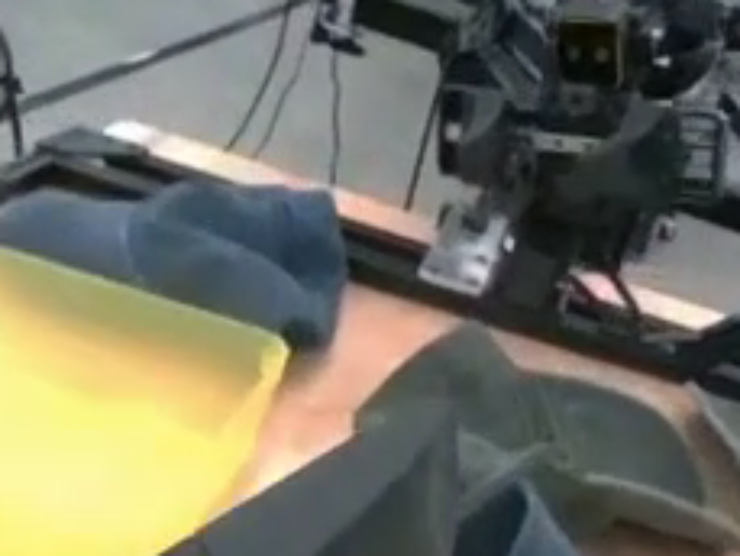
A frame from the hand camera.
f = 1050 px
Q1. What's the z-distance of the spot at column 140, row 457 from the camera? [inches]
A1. Maybe 22.7 inches.

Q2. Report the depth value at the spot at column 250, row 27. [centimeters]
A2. Depth: 504.2 centimeters.

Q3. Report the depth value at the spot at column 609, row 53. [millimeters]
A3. The depth is 616 millimeters.

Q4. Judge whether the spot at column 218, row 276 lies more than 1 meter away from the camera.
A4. No

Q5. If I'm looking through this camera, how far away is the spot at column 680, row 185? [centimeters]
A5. The depth is 59.4 centimeters.

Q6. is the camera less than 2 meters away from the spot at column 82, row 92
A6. No

